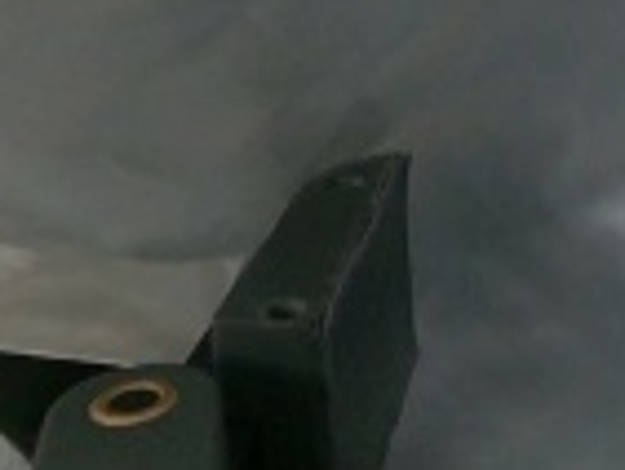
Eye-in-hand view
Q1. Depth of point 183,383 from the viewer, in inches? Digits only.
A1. 2.8

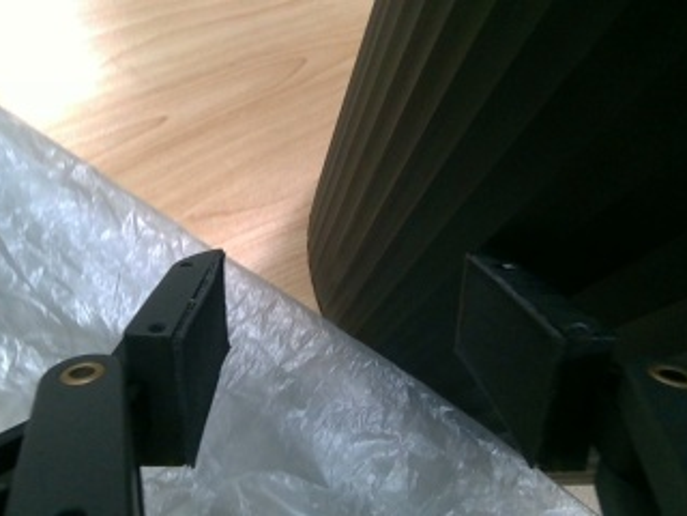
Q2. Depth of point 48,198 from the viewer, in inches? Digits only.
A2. 5.9

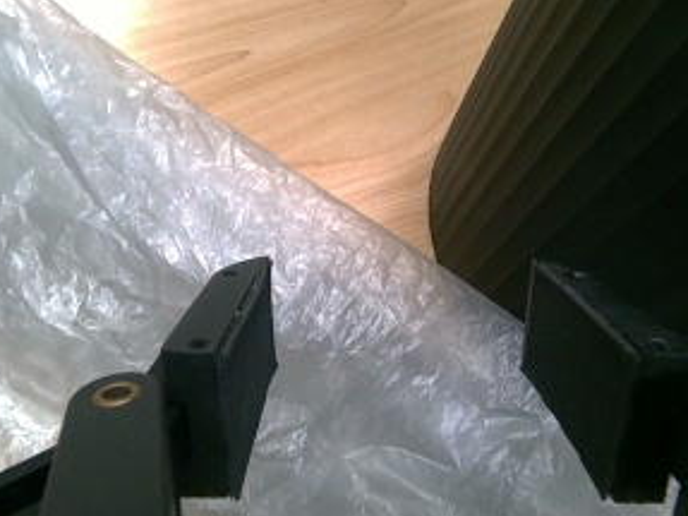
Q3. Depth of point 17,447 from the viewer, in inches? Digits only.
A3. 5.0

